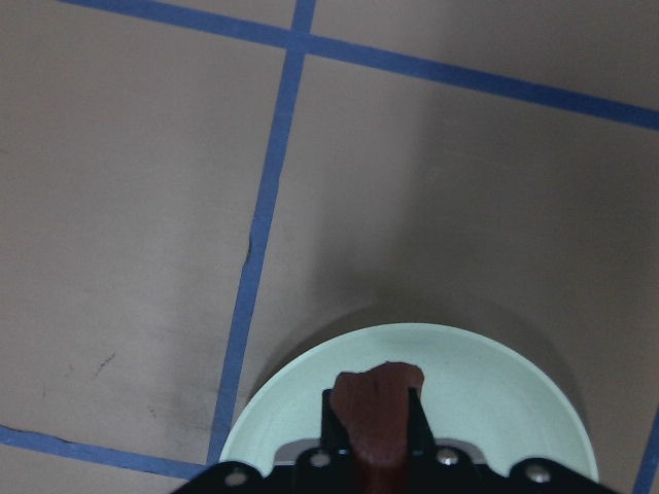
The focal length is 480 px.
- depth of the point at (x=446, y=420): 0.262 m
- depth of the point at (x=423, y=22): 0.243 m
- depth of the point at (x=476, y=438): 0.263 m
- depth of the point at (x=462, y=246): 0.255 m
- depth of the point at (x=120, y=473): 0.267 m
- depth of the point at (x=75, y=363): 0.261 m
